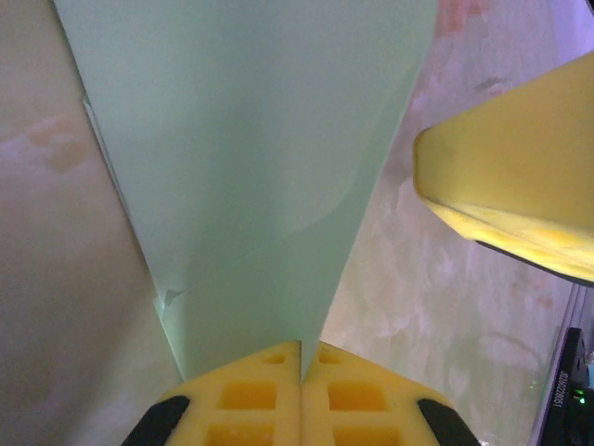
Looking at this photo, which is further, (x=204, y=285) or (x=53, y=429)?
(x=204, y=285)

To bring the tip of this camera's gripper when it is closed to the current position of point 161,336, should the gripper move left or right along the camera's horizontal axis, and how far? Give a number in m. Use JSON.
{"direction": "left", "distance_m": 0.030}

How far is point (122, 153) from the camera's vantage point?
0.239 ft

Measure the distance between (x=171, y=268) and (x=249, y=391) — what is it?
3.0 centimetres

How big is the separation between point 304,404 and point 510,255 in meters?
0.07

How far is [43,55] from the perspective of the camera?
2.54 inches

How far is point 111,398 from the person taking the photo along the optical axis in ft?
0.23

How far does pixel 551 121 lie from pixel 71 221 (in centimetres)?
8.8

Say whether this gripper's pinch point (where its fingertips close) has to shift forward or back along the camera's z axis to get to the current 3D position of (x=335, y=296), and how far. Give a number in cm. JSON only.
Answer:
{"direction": "forward", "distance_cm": 2.1}

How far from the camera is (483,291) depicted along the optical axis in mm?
211

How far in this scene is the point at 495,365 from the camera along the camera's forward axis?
0.22 m

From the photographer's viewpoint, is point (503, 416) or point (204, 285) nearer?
point (204, 285)

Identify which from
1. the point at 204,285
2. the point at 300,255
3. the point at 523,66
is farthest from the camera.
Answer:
the point at 523,66

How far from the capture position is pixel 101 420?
6.7 centimetres

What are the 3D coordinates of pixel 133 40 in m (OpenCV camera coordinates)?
(-0.033, -0.037, 0.073)

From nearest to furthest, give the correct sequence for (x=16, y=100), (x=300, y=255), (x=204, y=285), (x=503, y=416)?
(x=16, y=100) < (x=204, y=285) < (x=300, y=255) < (x=503, y=416)

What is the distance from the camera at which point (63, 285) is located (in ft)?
0.21

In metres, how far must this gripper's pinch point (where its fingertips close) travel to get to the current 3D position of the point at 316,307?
0.01

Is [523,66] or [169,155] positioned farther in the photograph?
[523,66]

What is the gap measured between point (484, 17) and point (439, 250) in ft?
0.58

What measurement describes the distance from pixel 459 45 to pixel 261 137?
172 mm

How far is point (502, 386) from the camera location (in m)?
0.23

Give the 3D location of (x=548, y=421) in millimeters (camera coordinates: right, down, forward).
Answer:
(206, 162, 295)

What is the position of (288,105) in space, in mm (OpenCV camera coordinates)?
(-3, -34, 106)

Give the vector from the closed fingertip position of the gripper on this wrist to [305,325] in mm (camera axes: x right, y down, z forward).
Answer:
(1, 0, 10)

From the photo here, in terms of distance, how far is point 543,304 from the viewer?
1.030 ft

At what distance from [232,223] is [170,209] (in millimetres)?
16
